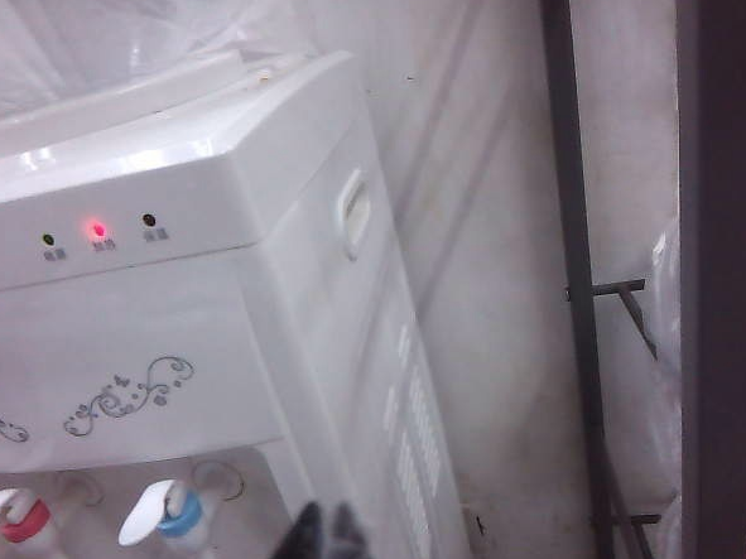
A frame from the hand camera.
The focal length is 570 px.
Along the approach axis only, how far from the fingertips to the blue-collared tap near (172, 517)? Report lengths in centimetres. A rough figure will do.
13 centimetres.
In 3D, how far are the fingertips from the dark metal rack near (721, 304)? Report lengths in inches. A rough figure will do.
8 inches.
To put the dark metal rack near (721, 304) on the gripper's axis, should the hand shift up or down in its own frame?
Down.
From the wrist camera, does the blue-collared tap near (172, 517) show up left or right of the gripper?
Left.
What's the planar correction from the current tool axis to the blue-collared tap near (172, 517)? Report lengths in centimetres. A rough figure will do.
10 centimetres left; 18 centimetres down.
